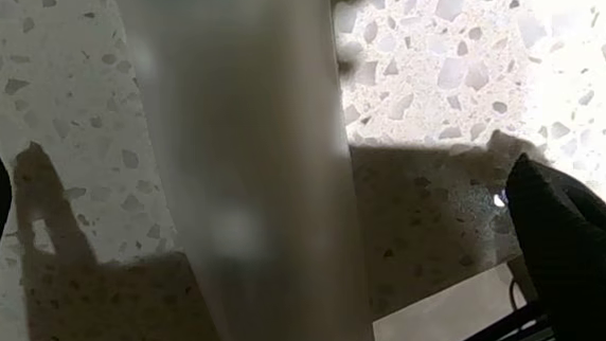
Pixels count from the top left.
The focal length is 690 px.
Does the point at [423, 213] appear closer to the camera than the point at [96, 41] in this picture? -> Nope
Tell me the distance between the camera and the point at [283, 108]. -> Estimated at 129 mm.
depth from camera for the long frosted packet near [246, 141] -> Roughly 130 mm from the viewpoint.
